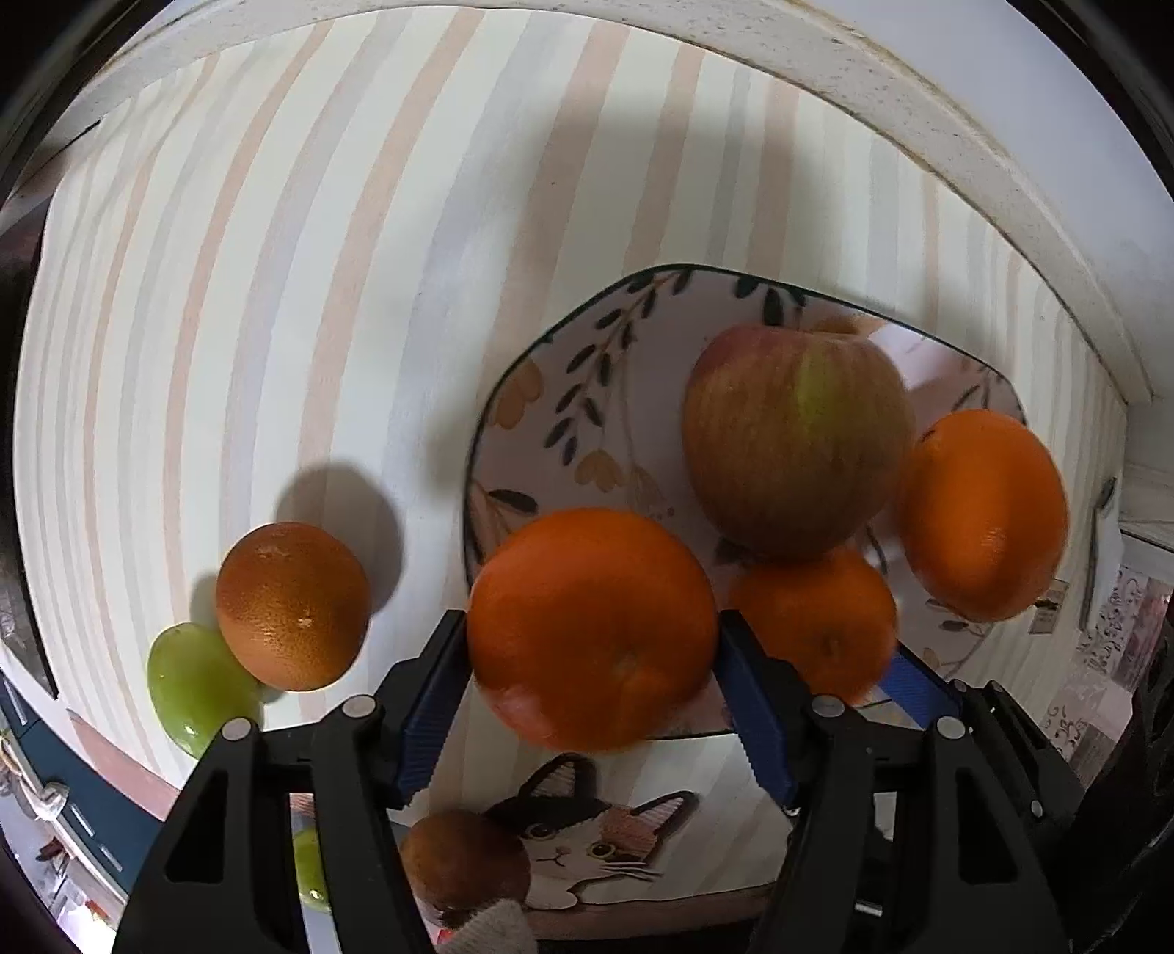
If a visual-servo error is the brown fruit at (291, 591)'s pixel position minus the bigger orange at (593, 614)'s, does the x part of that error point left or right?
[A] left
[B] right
A
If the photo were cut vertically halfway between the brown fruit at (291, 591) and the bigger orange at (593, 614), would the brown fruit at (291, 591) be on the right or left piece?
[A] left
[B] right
A
